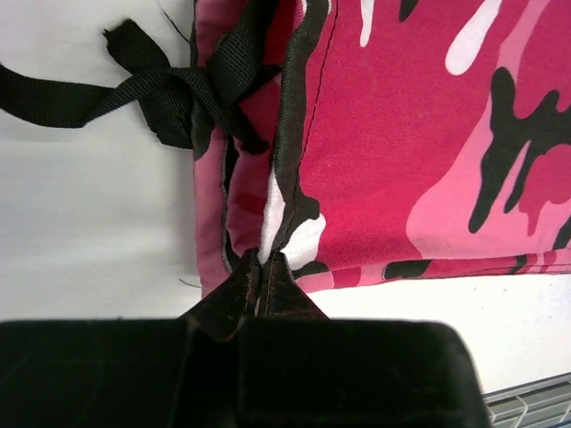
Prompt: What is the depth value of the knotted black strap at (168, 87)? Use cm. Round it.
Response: 14

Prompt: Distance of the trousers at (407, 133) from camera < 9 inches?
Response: Yes.

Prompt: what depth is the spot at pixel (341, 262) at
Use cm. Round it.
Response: 20

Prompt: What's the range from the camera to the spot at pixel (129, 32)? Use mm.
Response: 127

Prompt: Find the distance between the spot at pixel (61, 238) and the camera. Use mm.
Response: 153

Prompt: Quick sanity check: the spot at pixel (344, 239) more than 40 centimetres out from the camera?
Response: No.

